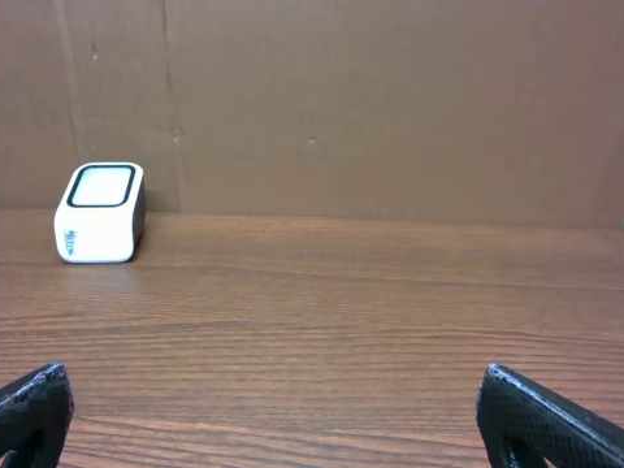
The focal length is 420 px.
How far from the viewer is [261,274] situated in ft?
1.593

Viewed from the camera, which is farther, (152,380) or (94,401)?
(152,380)

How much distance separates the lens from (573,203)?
0.650 meters

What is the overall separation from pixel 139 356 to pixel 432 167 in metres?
0.461

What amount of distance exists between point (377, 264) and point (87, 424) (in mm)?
352

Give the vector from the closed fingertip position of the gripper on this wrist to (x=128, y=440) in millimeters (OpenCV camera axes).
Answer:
(-118, 109, 186)

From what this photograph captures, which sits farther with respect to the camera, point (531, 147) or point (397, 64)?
point (531, 147)

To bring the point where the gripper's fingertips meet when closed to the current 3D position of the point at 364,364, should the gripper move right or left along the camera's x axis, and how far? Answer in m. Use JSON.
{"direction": "right", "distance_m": 0.054}

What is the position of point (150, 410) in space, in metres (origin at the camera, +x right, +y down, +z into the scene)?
(-0.121, 0.132, 0.304)

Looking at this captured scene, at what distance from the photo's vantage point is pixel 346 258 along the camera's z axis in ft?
1.754

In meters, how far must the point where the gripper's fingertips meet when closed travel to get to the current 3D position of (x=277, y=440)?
0.227

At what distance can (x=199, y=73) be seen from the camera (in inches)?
21.68

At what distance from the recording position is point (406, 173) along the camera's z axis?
62.1cm

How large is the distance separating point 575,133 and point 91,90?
2.180 ft

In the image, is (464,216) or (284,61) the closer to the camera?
(284,61)

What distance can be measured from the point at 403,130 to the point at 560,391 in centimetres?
36.6

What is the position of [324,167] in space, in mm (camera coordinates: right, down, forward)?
(16, -96, 612)

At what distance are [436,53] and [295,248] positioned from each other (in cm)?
30.8

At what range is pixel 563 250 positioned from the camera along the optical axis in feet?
1.945

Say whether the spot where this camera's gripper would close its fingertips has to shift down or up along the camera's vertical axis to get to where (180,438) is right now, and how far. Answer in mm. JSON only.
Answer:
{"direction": "down", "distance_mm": 108}

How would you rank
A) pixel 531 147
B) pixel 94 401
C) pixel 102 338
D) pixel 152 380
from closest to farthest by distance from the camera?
pixel 94 401
pixel 152 380
pixel 102 338
pixel 531 147

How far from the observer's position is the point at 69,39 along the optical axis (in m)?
0.525

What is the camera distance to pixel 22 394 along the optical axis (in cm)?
7.3

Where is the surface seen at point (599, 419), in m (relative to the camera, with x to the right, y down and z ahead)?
(0.046, 0.030, 0.072)

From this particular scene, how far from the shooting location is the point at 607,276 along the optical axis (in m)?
0.537

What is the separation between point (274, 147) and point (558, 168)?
40.1cm

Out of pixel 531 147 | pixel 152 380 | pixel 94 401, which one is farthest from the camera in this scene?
pixel 531 147
